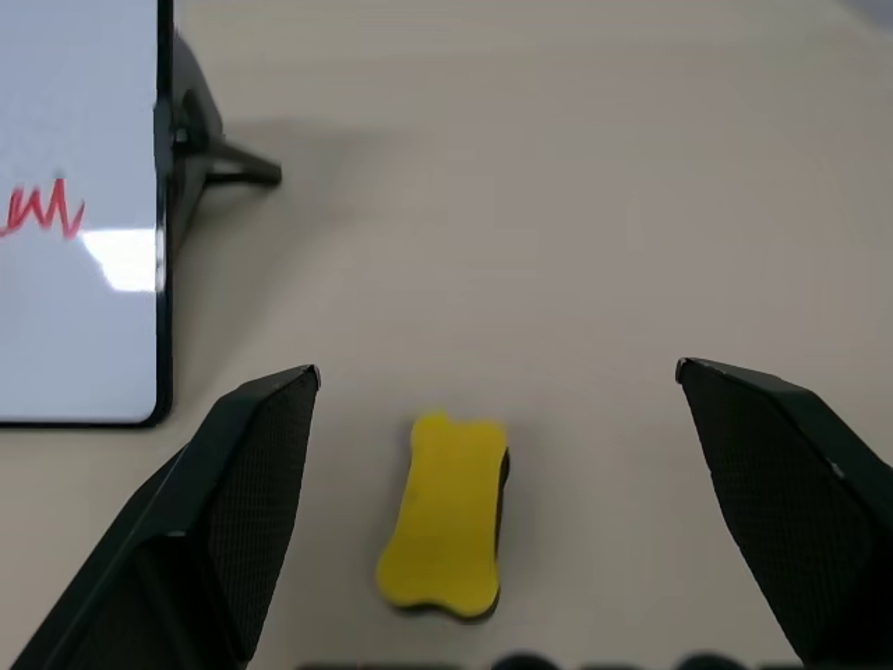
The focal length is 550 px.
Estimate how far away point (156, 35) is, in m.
0.228
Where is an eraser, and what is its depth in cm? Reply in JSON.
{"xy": [451, 515], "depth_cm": 18.4}
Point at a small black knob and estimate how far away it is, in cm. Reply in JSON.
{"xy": [209, 148], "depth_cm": 24.4}
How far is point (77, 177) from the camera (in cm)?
23.2
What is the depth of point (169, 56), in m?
0.229
